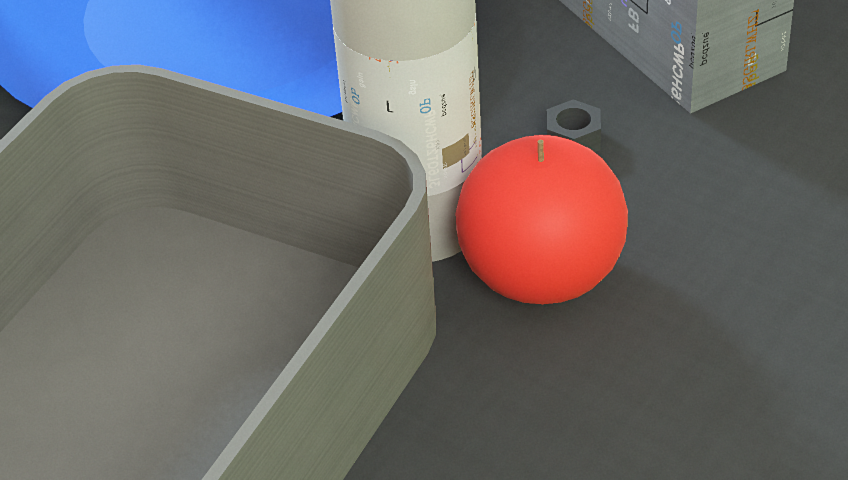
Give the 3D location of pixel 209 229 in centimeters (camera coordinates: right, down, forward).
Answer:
(-9.9, -0.5, 80.9)

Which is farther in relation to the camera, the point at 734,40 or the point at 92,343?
the point at 734,40

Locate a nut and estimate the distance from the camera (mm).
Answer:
(576,123), 848 mm

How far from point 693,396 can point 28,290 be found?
29.6cm

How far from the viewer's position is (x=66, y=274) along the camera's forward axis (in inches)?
31.18

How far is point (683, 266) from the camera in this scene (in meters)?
0.778

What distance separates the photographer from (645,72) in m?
0.876

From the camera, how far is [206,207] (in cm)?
80.9

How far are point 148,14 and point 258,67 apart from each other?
0.080 metres

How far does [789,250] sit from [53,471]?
0.334 metres

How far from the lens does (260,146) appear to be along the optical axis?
762 millimetres

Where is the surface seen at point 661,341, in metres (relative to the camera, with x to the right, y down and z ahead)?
(0.101, 0.043, 0.746)

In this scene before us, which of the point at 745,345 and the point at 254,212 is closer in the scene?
the point at 745,345

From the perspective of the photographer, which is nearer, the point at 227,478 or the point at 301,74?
the point at 227,478

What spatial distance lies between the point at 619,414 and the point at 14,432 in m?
0.250

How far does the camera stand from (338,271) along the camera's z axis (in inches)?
30.86

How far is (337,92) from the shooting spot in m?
0.857

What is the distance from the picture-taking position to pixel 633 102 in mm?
863
